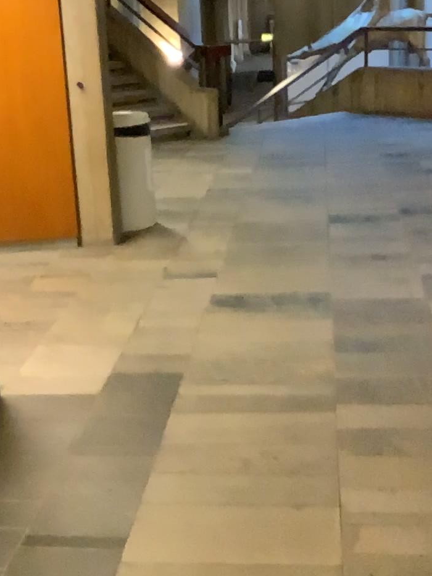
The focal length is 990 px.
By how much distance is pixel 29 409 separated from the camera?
369cm

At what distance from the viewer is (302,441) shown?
335cm

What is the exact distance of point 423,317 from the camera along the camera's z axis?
448cm

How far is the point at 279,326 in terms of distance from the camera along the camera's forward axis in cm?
443

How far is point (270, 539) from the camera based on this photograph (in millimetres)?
2792

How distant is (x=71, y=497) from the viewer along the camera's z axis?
3.05m

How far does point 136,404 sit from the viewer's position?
12.1 ft
